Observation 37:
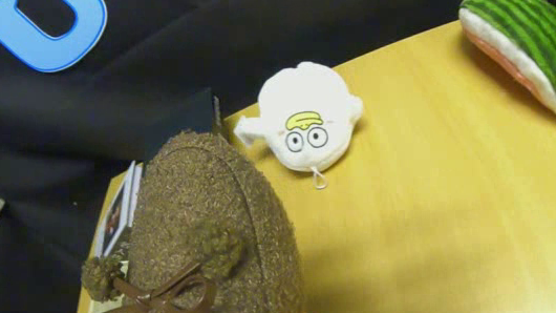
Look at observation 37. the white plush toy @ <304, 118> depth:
48.8 centimeters.
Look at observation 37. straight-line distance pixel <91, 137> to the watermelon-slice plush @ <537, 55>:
101.1 centimeters.
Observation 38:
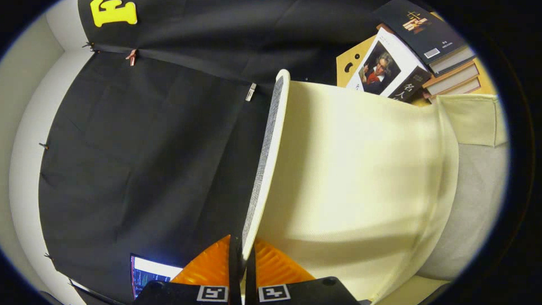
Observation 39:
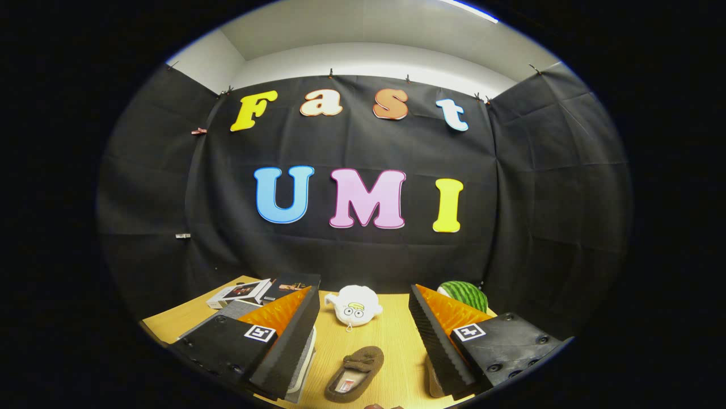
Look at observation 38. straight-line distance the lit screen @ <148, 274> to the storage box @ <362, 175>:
87.2 centimeters.
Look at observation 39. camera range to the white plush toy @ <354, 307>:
50.8 centimeters.
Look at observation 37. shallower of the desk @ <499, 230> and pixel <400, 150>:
The desk @ <499, 230>.
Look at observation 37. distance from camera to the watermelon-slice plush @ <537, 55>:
32.2 centimeters.
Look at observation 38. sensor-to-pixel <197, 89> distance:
84.3 centimeters.
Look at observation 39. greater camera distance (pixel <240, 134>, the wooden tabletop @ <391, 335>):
Pixel <240, 134>.
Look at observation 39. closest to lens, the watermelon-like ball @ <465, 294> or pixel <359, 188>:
The watermelon-like ball @ <465, 294>.
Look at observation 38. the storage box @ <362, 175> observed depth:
16.0 centimeters.
